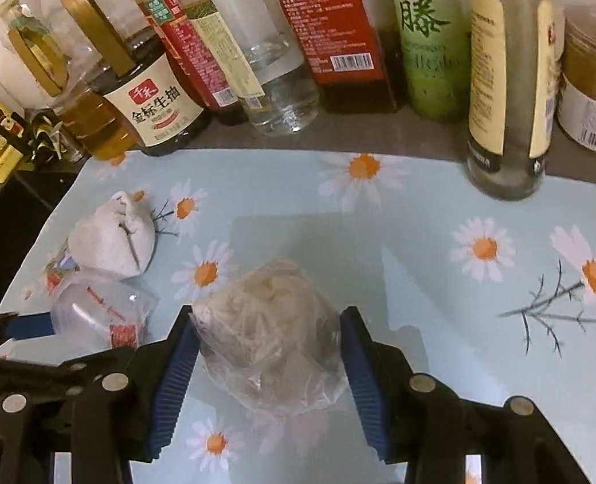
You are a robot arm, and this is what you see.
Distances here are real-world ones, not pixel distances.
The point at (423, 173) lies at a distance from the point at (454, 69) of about 3.0in.
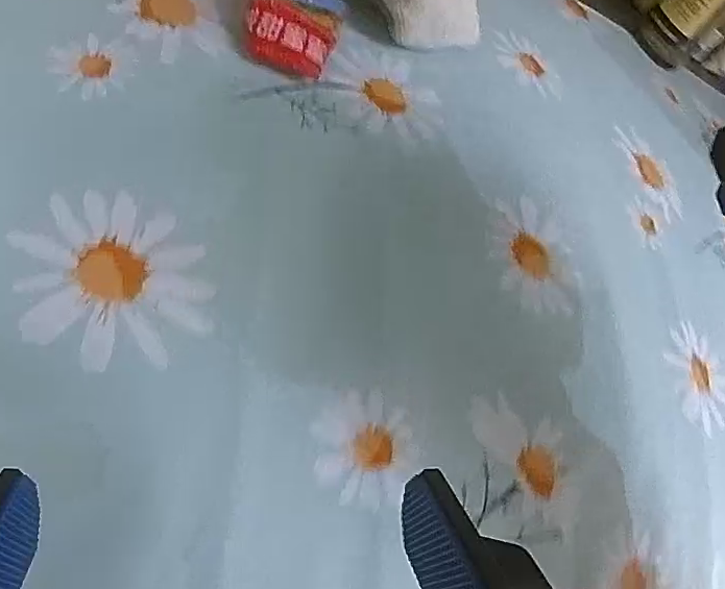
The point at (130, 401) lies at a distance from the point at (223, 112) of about 4.8in.
